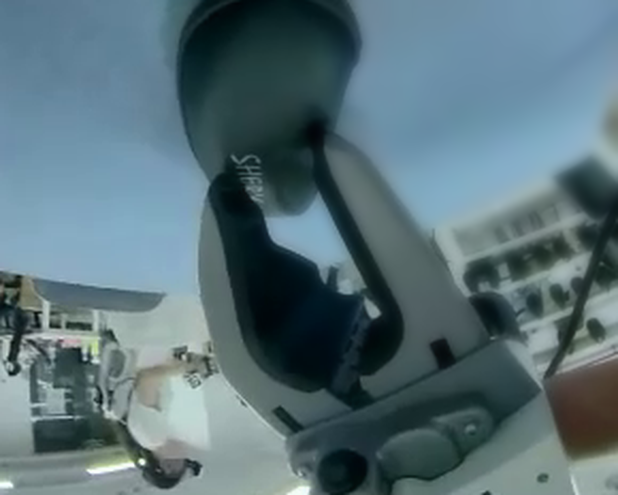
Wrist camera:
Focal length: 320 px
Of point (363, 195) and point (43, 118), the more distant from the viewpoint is point (43, 118).
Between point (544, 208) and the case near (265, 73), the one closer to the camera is the case near (265, 73).
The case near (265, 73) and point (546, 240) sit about 144 inches from each other.
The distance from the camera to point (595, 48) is 7 inches.
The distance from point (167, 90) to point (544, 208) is 180 inches.
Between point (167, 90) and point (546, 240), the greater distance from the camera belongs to point (546, 240).
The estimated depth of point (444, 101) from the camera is 8 inches.
